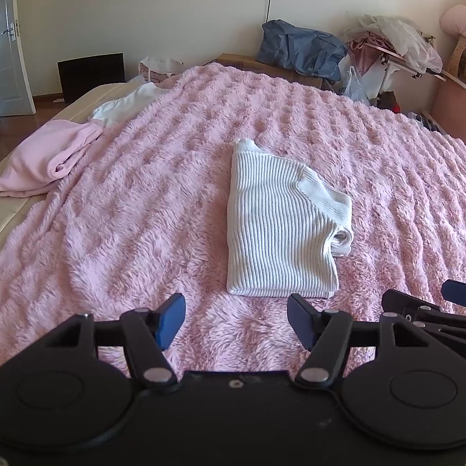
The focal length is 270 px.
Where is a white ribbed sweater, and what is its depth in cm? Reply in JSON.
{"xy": [276, 222], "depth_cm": 39.1}
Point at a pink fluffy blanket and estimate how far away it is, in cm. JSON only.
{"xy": [157, 200], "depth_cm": 44.0}
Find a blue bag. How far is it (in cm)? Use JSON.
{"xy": [301, 44], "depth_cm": 124.6}
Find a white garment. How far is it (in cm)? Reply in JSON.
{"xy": [129, 102], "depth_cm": 76.1}
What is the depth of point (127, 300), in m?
0.323
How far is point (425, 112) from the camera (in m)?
1.381
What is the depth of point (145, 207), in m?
0.434
